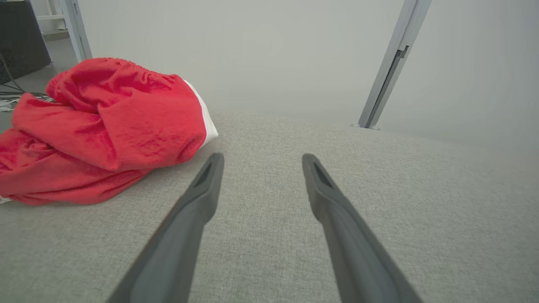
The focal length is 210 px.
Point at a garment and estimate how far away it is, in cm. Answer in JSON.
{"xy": [101, 126], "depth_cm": 19.2}
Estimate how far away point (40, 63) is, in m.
1.446
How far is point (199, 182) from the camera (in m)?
0.087
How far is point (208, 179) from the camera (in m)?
0.086
